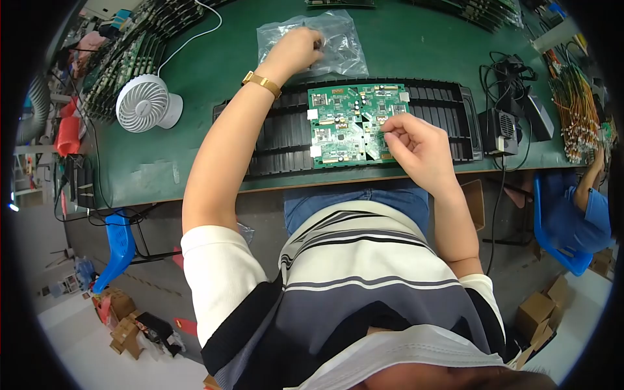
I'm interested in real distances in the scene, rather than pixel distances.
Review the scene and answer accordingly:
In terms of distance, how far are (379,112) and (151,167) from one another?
1.602ft

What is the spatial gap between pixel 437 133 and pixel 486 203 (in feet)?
3.694

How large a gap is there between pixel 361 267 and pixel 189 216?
0.224 m

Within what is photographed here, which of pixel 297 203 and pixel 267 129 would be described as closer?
pixel 267 129

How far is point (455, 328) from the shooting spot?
6.06 inches

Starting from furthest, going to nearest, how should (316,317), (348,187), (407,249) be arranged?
(348,187), (407,249), (316,317)

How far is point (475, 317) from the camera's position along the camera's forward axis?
149 mm

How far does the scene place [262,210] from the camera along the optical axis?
1.075 metres

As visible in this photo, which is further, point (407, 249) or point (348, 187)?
point (348, 187)

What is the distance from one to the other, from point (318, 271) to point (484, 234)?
1271 mm

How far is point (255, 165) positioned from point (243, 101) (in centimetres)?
13.1

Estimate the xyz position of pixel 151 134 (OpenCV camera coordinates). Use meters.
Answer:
(-0.393, -0.138, 0.331)

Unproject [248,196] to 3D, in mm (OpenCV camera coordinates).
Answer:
(-397, 16, 1074)

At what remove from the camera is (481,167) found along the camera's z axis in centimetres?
27.9

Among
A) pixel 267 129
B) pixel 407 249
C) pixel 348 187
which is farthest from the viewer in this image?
pixel 348 187

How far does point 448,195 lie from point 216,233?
267 mm

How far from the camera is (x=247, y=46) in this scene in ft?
1.081

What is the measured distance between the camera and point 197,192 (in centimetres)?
20.1

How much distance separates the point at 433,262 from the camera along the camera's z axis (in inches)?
9.68

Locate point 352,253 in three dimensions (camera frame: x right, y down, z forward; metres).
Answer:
(0.045, 0.082, 0.263)

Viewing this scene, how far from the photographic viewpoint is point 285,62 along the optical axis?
8.41 inches

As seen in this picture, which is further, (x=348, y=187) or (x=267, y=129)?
(x=348, y=187)

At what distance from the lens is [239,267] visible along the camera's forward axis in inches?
7.56
